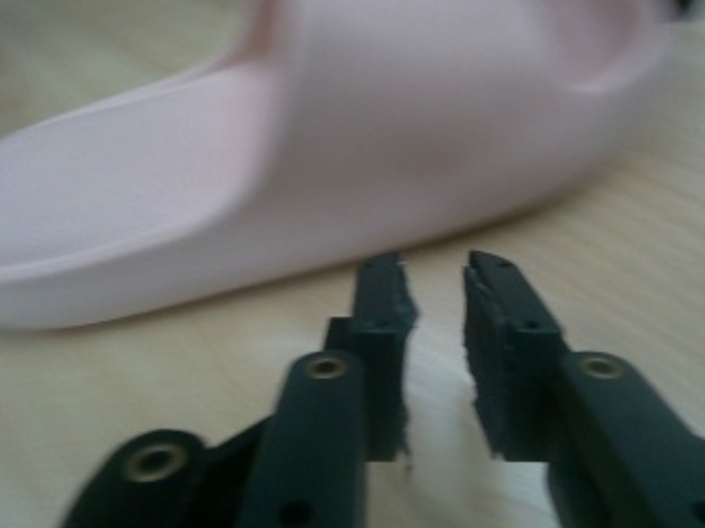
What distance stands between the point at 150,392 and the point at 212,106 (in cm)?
13.1

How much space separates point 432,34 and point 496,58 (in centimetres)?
1.9

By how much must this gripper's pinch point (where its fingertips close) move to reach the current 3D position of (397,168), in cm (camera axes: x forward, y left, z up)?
(2.4, 0.5, 3.6)

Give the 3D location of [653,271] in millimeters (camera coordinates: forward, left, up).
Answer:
(139, -92, -2)

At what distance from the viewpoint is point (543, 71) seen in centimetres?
12.7

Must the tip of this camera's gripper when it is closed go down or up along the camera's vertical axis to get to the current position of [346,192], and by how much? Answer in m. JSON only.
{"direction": "up", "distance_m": 0.029}

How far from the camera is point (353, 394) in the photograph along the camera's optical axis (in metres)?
0.065

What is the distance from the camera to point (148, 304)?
0.157 metres

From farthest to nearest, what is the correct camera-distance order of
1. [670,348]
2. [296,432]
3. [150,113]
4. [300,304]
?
[150,113] → [300,304] → [670,348] → [296,432]

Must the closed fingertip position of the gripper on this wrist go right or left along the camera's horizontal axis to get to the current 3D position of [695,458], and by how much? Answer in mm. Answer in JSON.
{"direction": "right", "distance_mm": 19}

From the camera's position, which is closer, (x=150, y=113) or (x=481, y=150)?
(x=481, y=150)

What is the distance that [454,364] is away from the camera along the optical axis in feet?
0.440

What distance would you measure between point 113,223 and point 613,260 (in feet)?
0.578

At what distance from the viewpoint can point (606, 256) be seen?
14.4 centimetres

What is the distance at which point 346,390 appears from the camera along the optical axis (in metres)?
0.067

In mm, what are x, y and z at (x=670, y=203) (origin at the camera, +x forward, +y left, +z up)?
(151, -107, 20)

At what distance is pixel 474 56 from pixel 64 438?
15.4 cm

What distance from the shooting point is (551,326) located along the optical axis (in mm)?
73

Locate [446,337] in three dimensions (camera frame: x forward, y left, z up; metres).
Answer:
(0.139, -0.028, -0.022)

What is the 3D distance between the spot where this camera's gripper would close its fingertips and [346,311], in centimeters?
4.3

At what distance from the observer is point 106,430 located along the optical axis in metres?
0.141

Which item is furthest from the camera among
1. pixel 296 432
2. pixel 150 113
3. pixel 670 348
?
pixel 150 113

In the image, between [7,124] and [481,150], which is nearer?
[481,150]

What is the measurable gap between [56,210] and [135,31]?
0.424ft

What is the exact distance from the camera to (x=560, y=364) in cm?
7.0

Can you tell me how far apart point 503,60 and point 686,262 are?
0.275ft

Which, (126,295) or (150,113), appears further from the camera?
(150,113)
